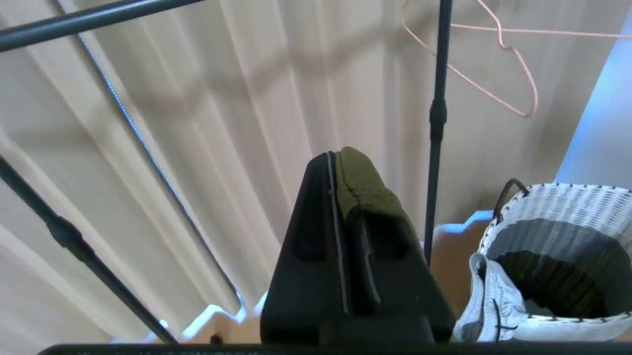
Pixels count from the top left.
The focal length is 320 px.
farther from camera (the surface at column 75, row 62 vs the surface at column 223, row 91):
the surface at column 223, row 91
the surface at column 193, row 31 depth from viewpoint:
0.646 m
the surface at column 561, row 131 distance from viewpoint:
1.173 m
depth of the surface at column 311, row 100:
0.833 m
farther from camera (the surface at column 295, row 110 vs the surface at column 606, row 70):
the surface at column 606, row 70
true distance the surface at column 561, row 131 to the surface at column 193, row 31:
1.279 m
true distance the surface at column 295, row 110 to the surface at column 223, row 91:
0.179 m
range the surface at column 311, row 100 to the surface at column 606, row 70:
0.978 m
